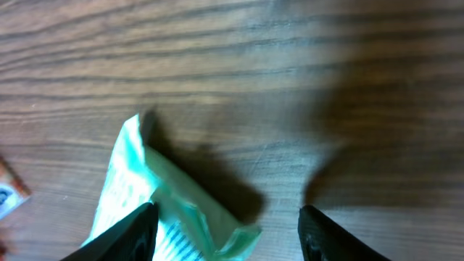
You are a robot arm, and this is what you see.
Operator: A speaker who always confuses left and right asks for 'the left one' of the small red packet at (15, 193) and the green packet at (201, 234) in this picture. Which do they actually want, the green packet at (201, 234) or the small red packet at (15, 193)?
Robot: the green packet
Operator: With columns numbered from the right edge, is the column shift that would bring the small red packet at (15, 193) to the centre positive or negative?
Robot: negative
